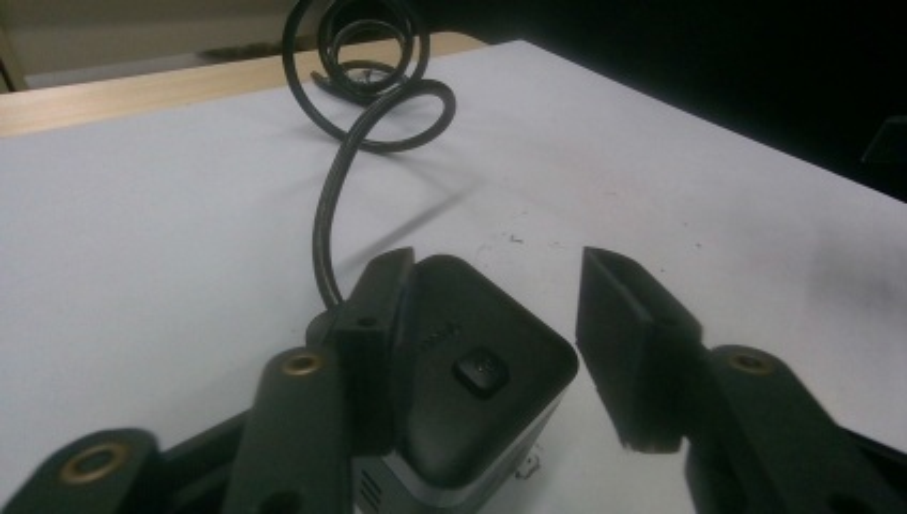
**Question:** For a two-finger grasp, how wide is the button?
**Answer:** 0.5 in

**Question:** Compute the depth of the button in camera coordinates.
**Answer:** 4.8 in

